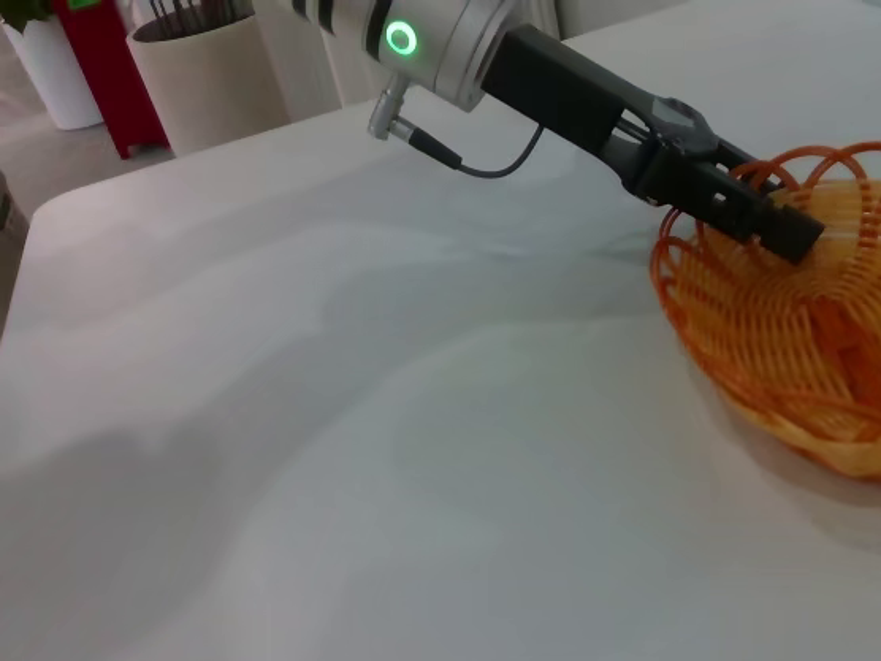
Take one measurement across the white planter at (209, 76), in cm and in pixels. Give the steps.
Physical size ≈ 24.2 cm
Edges: (150, 96), (266, 57)
Size in the image = √((266 - 150)² + (96 - 57)²) = 122 px
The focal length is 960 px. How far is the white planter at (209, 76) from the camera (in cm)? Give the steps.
Depth = focal length × physical size / size in the image = 960 × 24.2 / 122 = 190.4 cm
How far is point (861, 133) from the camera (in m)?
0.520
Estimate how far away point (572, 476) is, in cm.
34.1
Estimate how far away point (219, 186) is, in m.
0.648
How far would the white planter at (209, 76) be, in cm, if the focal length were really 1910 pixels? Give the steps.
Depth = focal length × physical size / size in the image = 1910 × 24.2 / 122 = 378.9 cm
